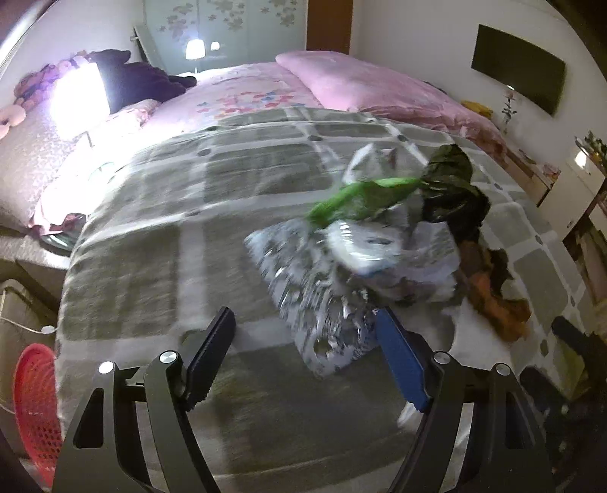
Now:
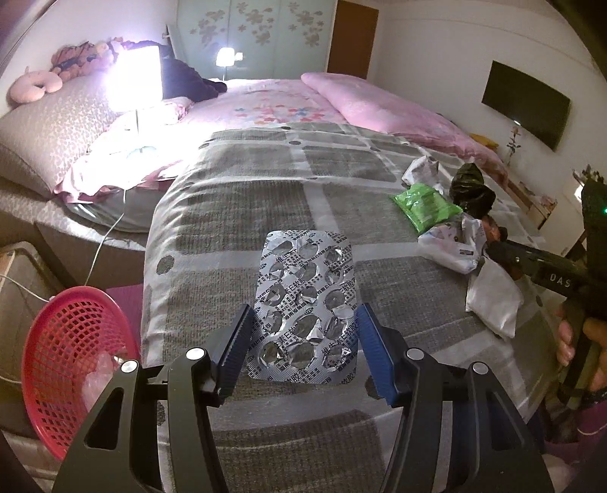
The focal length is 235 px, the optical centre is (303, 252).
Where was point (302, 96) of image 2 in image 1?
[273, 79]
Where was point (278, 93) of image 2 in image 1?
[247, 79]
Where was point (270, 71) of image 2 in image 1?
[246, 56]
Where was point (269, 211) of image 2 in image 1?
[132, 280]
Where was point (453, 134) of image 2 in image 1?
[440, 102]
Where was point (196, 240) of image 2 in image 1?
[73, 323]
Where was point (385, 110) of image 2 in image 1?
[357, 83]
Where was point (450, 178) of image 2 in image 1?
[424, 165]
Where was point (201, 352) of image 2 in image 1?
on the gripper
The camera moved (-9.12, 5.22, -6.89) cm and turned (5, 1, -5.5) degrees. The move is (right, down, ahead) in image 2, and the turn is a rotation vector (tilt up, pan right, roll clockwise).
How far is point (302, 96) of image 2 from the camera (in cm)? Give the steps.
Same point in image 1: (273, 79)
Lens distortion: too large to triangulate
Depth by eye ≈ 116.4 cm
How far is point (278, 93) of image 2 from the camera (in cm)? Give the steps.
Same point in image 1: (247, 79)
Lens distortion: too large to triangulate
Depth by eye ≈ 119.0 cm
